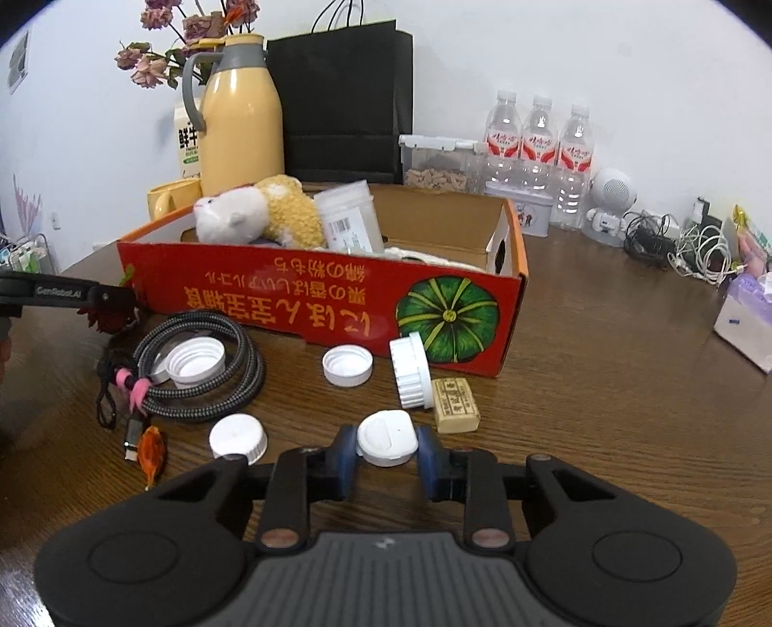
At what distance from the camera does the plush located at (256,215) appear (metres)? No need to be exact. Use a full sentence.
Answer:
The plush located at (256,215) appears at a camera distance of 0.28 m.
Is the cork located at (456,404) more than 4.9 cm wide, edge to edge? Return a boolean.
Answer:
false
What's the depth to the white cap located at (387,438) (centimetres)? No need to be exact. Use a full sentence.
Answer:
From the viewpoint of this photo, the white cap located at (387,438) is 15 cm away.
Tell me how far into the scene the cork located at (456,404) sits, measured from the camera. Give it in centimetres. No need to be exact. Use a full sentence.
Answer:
Seen from the camera, the cork located at (456,404) lies at a depth of 18 cm.
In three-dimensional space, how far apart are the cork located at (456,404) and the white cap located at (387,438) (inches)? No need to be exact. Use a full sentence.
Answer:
The estimated distance from the white cap located at (387,438) to the cork located at (456,404) is 2 in.
